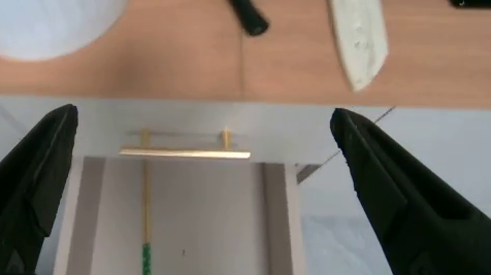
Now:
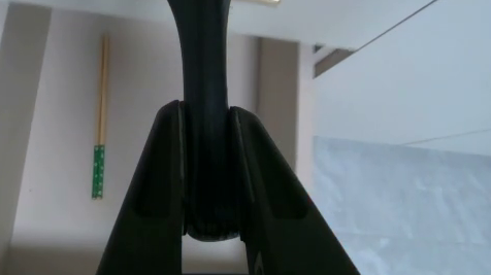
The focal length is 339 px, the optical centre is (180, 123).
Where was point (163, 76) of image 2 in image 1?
[191, 186]
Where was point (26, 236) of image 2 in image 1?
out of view
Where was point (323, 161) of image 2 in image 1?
[347, 238]
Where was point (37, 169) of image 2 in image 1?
[101, 267]
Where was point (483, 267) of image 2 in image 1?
out of view
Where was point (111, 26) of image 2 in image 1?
hidden
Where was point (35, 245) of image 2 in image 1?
out of view
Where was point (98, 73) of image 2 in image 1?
[142, 188]
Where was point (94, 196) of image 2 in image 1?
out of view
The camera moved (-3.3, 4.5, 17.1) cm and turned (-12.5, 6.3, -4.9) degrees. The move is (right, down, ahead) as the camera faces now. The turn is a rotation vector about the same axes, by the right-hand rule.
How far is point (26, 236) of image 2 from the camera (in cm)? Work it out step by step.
In image 1: out of view, so can't triangulate
Depth ≈ 44.3 cm
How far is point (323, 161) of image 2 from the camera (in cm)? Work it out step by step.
In image 1: (347, 238)
Lens distortion: small
Corrected for the turn = (347, 238) rotated by (12.5, -6.3, 4.9) degrees = (290, 168)
Parallax in x = 290 − 323 = -33 px
Pixels from centre = 290 − 180 = 110 px
Depth = (focal length × move right − pixels from centre × move ahead) ÷ parallax = (339 × (-3.3) − 110 × 17.1) ÷ (-33) = (-1118.7 − 1881) ÷ (-33) = -2999.7 ÷ (-33) = 90.9 cm
